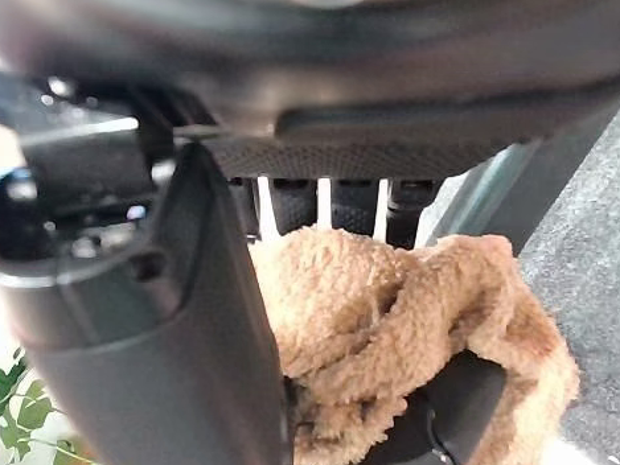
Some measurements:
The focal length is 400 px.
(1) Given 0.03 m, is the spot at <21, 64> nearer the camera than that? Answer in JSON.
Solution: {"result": false}
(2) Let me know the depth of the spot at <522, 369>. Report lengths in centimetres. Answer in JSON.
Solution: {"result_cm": 8.5}
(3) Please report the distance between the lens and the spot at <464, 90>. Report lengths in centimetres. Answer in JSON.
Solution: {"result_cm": 5.2}
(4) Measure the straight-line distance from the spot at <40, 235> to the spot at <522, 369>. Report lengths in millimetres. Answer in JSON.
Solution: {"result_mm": 93}
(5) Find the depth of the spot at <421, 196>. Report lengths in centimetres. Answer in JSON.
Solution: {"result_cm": 10.9}
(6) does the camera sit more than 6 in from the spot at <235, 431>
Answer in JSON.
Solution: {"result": false}
